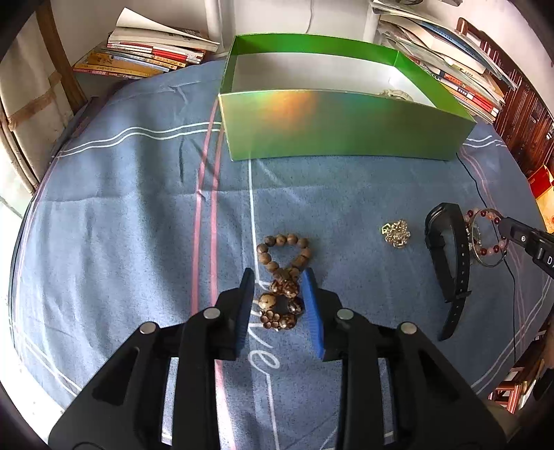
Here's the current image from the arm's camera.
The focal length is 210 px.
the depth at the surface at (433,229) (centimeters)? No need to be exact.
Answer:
15
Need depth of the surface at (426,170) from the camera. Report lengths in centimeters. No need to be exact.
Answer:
20
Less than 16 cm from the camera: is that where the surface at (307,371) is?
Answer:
yes
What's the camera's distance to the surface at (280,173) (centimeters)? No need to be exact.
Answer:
19
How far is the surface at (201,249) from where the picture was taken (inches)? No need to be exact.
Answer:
6
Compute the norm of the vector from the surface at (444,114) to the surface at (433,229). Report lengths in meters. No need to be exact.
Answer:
0.11
